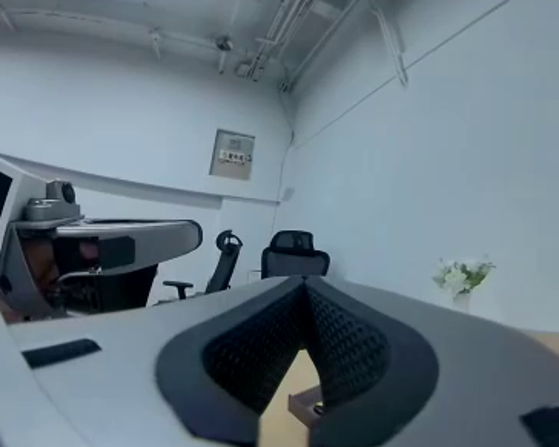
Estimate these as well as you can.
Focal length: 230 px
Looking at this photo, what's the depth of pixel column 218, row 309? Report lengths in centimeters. 8.3 cm
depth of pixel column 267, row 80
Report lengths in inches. 105.5 in
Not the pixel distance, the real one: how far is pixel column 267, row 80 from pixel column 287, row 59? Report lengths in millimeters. 464 mm
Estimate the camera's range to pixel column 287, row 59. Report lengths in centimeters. 229.7 cm
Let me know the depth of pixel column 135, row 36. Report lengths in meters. 1.950 m
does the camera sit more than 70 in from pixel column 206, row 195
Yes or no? Yes
